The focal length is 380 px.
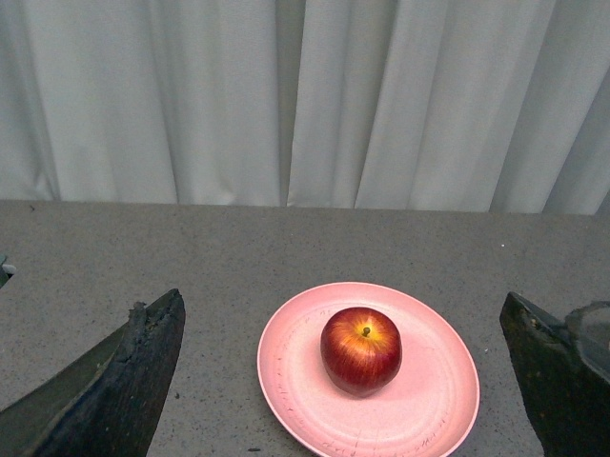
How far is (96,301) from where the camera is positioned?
477 mm

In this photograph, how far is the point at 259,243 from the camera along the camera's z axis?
0.60 meters

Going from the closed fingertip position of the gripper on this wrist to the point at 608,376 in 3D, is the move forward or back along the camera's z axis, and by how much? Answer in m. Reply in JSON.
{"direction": "back", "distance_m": 0.034}

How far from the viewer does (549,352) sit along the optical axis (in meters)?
0.08

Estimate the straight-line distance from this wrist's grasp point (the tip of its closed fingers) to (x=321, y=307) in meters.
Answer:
0.37

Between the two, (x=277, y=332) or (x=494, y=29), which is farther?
(x=494, y=29)

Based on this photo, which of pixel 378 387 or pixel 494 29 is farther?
pixel 494 29

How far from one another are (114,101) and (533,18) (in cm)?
63.8

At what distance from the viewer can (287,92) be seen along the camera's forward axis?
603mm

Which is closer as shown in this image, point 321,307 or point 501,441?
point 501,441

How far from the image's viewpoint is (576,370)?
0.07 meters

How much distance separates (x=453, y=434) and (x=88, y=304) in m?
0.43

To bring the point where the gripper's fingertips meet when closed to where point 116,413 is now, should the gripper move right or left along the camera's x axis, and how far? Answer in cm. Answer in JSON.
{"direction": "left", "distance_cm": 4.5}

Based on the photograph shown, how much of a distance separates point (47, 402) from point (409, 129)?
2.088ft

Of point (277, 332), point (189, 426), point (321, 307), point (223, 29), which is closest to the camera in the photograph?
point (189, 426)

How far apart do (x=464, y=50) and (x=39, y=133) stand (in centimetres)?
69.1

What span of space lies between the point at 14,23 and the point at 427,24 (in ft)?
1.90

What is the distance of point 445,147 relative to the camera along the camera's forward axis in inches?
25.87

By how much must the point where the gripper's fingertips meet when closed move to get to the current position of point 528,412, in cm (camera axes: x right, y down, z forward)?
(4.2, 2.4, -1.3)

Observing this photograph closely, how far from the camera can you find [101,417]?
0.07 m

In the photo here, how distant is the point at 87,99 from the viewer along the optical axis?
57.8 centimetres

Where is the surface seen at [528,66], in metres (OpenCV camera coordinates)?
(0.350, -0.263, 0.589)

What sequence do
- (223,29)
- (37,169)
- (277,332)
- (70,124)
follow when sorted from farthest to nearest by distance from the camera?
1. (37,169)
2. (70,124)
3. (223,29)
4. (277,332)

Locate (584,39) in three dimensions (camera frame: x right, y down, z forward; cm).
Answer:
(43.0, -29.9, 57.9)

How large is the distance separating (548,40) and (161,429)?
0.75 metres

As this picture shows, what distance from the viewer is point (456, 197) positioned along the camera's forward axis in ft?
2.35

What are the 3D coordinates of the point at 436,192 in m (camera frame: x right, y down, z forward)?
(0.246, -0.077, 0.708)
